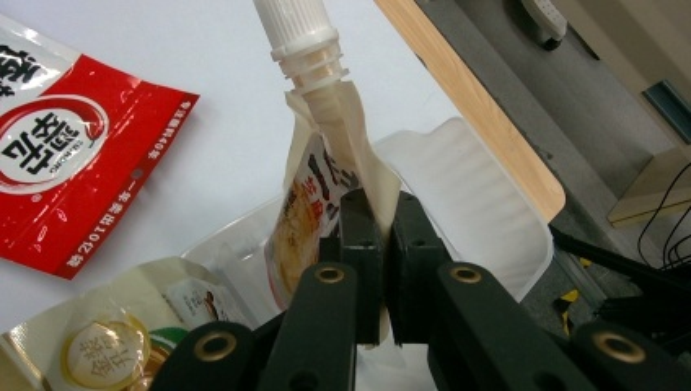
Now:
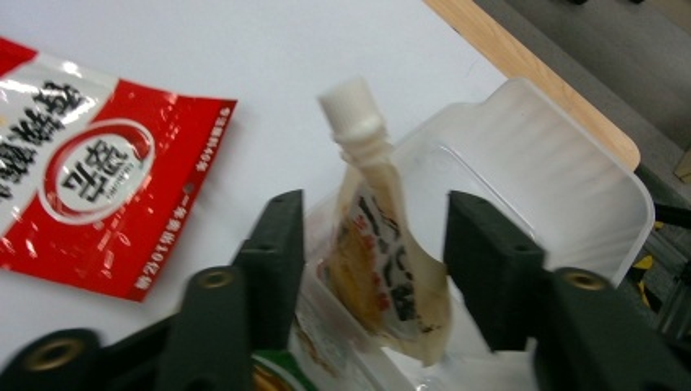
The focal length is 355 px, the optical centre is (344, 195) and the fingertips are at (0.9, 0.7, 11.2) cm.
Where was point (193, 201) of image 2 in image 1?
[139, 187]
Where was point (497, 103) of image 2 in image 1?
[440, 136]
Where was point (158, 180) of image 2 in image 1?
[107, 161]
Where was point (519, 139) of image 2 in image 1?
[456, 171]
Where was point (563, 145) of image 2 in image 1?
[490, 183]
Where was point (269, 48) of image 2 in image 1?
[242, 49]
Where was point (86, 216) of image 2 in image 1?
[24, 187]
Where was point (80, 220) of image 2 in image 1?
[17, 191]
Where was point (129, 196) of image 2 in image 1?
[74, 173]
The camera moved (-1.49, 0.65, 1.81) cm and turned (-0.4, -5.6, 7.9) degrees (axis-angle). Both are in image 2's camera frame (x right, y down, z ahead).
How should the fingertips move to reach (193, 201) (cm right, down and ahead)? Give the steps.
Same point in image 1: (139, 187)
Lens distortion: small
Corrected for the turn = (139, 187) rotated by (0.4, 5.6, -7.9) degrees = (183, 210)
Parallax in x = 183 - 193 = -10 px
Pixels from centre = 183 - 344 = -161 px
Depth = (focal length * move right - pixels from centre * move ahead) / parallax = (355 * (-1.49) - (-161) * 1.81) / (-10) = (-528.95 - (-291.41)) / (-10) = -237.54 / (-10) = 23.8 cm
Right of the camera = (x - centre x) * depth / focal length = (193 - 344) * 23.8 / 355 = -10.1 cm
Down from the camera = (y - centre y) * depth / focal length = (201 - 195) * 23.8 / 355 = 0.4 cm
From the fingertips = (right, down, depth) - fingertips = (-10.1, 0.4, 23.8) - (0.9, 0.7, 11.2) = (-11.0, -0.3, 12.6) cm
If I closed now, would that point be between the fingertips? no
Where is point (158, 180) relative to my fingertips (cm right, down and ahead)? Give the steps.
Same point in image 1: (107, 161)
Lens distortion: small
Corrected for the turn = (107, 161) rotated by (0.4, 5.6, -7.9) degrees = (152, 189)
Parallax in y = 189 - 180 = 9 px, too small to triangulate
Depth: about 24.3 cm
Right of the camera = (x - centre x) * depth / focal length = (158 - 344) * 24.3 / 355 = -12.7 cm
Down from the camera = (y - centre y) * depth / focal length = (180 - 195) * 24.3 / 355 = -1.0 cm
From the fingertips = (right, down, depth) - fingertips = (-12.7, -1.0, 24.3) - (0.9, 0.7, 11.2) = (-13.6, -1.7, 13.1) cm
If I closed now, would that point be between the fingertips? no
